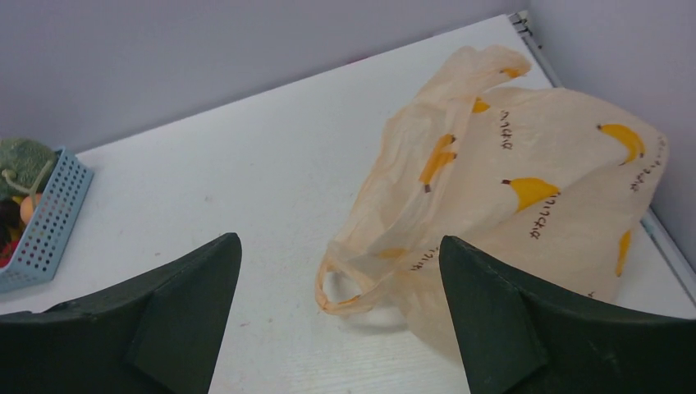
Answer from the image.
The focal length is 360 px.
Question: I want to know how far point (x=99, y=354) is from point (x=366, y=200). Measure in mm.
Answer: 432 mm

Question: I want to know how far point (x=505, y=150) is from point (x=657, y=257). Measure in mm.
Answer: 231 mm

Question: I want to know how far point (x=501, y=373) is from point (x=117, y=335). Measure in mm.
Answer: 88 mm

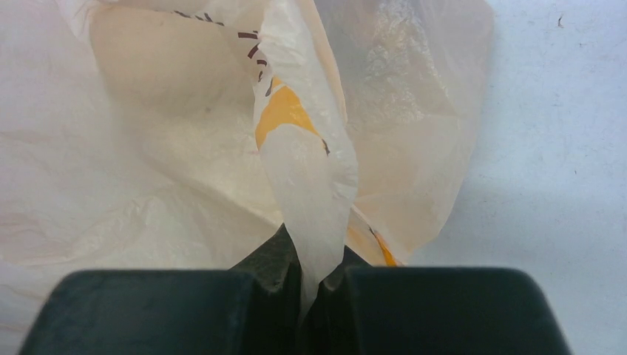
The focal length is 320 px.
Question: I want to know how far point (x=531, y=187) is from point (x=399, y=114). Measure in mm.
Answer: 101 mm

Question: I want to know how far point (x=66, y=134) is from point (x=426, y=243). Measure in mm.
Answer: 353 mm

Question: I want to know how far point (x=230, y=52) is from point (x=512, y=88). Measure in mm.
Answer: 212 mm

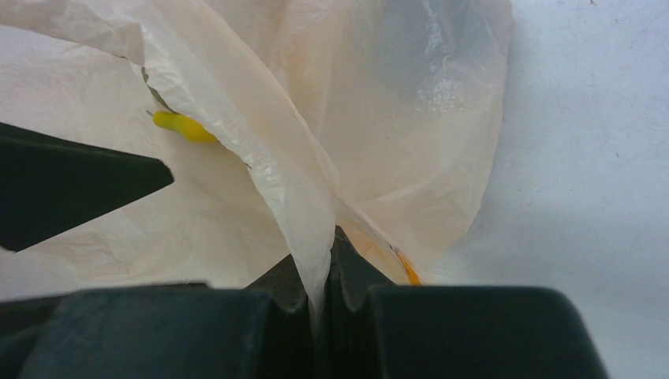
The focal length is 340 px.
Question: I want to know how far point (x=622, y=238) is from point (x=348, y=39). Measure in mm.
Answer: 217 mm

Question: I want to know how far point (x=485, y=213) is from point (x=138, y=299). Measure in mm.
Answer: 236 mm

Question: I want to know how far point (x=30, y=169) is from point (x=70, y=196). Measure in mm.
Answer: 19 mm

